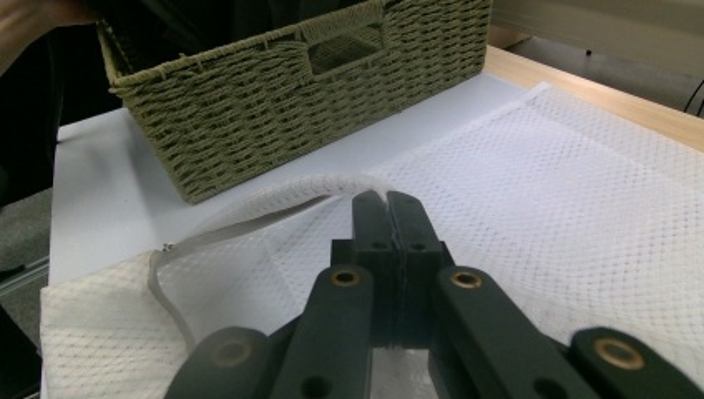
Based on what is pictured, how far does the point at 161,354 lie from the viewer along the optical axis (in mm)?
228

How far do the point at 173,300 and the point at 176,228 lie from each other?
0.077 meters

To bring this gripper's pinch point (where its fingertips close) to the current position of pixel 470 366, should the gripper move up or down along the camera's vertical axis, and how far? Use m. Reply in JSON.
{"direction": "down", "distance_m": 0.020}

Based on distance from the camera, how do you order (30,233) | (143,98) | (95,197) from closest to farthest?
(143,98)
(95,197)
(30,233)

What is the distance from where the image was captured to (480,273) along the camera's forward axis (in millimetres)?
74

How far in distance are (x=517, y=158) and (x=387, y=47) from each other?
0.534 feet

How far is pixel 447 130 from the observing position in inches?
14.49

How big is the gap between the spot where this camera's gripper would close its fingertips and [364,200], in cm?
1.2

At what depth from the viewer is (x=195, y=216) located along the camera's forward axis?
1.053 feet

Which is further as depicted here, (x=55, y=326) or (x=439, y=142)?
(x=439, y=142)

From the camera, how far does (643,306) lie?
8.36 inches

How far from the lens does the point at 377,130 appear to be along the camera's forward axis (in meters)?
0.385

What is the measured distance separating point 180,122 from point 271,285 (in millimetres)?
151

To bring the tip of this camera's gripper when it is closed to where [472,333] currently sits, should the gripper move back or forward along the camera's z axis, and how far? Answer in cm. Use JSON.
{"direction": "back", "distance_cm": 5.6}

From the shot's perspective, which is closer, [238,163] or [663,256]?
[663,256]

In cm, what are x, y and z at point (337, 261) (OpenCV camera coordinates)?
(-0.3, 1.6, 9.0)

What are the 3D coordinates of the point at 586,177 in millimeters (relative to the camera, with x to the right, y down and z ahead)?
(193, -18, 294)

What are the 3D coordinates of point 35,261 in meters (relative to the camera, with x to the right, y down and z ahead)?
(-1.187, 0.236, 1.347)

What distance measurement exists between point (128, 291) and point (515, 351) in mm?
282

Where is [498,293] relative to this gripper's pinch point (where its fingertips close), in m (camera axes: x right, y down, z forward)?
(0.019, 0.011, -0.045)

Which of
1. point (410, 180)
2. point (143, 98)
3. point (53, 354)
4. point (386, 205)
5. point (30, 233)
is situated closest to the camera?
point (386, 205)

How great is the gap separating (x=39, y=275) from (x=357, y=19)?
1554mm

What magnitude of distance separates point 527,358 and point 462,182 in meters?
0.269

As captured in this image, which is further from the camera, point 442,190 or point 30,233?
point 30,233

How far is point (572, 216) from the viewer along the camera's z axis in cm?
26.6

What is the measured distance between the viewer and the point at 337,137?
37.8 centimetres

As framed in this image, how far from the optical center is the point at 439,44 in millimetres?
384
